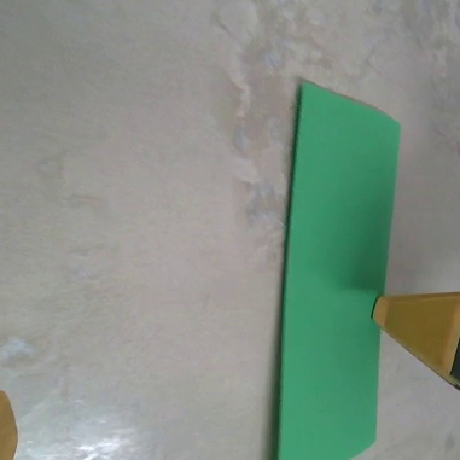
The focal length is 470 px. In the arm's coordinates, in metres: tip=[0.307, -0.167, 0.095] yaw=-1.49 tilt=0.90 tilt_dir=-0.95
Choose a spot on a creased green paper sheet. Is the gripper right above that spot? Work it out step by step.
Creased green paper sheet: pixel (345, 157)
Spot straight below the gripper: (56, 332)
Gap right in the picture ~ 0.164 m
Gap up in the picture ~ 0.068 m
Picture right, in the arm's axes = (cos(yaw), sin(yaw)) = (cos(-1.49), sin(-1.49)) = (0.081, -0.997)
Picture up, in the arm's axes = (-sin(yaw), cos(yaw)) = (0.997, 0.081)
Move = gap right * picture right + gap up * picture up = 0.164 * (0.081, -0.997) + 0.068 * (0.997, 0.081) = (0.081, -0.158) m
New position = tip + move = (0.307, -0.167) + (0.081, -0.158) = (0.388, -0.325) m
Distance to move = sqrt(0.081**2 + (-0.158)**2) = 0.178 m
Lined up (within 0.02 m)? 0.178 >= 0.02, so no
